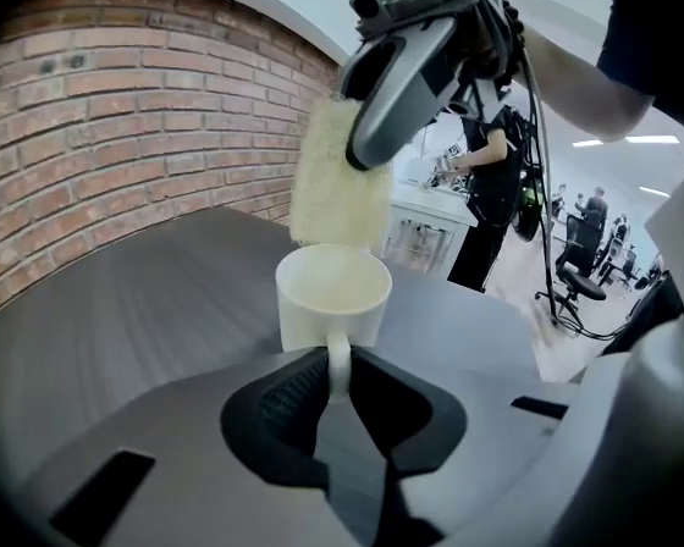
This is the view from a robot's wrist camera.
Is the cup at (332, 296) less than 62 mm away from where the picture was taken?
no
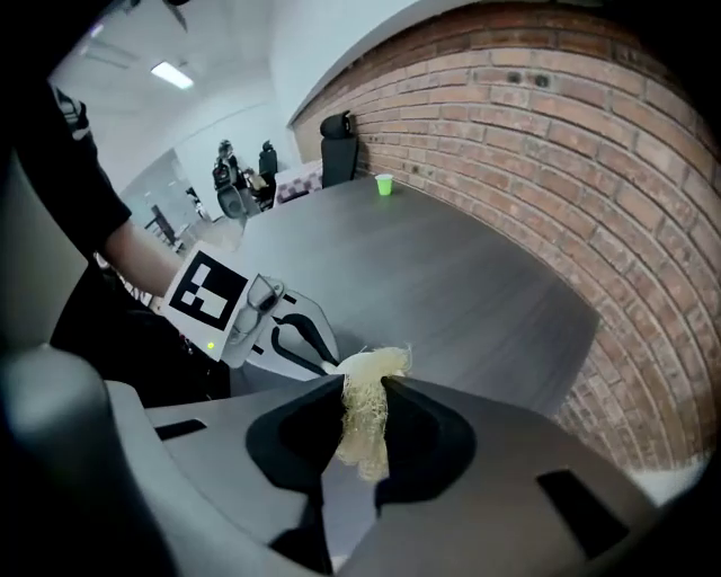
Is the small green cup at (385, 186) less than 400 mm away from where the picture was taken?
no
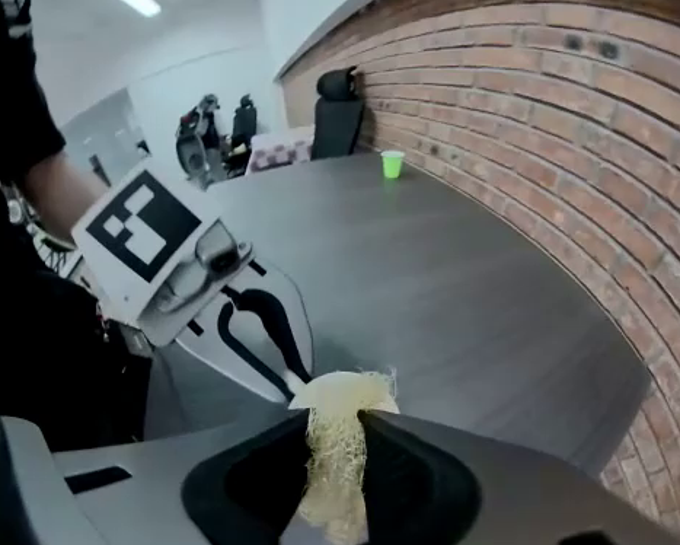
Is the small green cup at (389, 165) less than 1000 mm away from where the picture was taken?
yes
